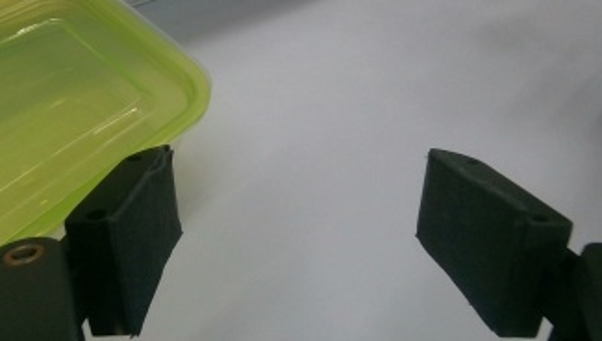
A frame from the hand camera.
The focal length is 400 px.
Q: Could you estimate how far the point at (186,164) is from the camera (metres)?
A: Around 0.204 metres.
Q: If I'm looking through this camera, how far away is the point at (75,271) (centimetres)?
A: About 6.9 centimetres from the camera.
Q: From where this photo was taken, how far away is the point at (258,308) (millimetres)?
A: It's about 176 millimetres away.
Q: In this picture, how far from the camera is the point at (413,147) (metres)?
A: The point at (413,147) sits about 0.251 metres away.
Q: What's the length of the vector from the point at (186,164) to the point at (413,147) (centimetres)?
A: Around 13.7 centimetres.
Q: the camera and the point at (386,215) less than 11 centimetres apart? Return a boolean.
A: false
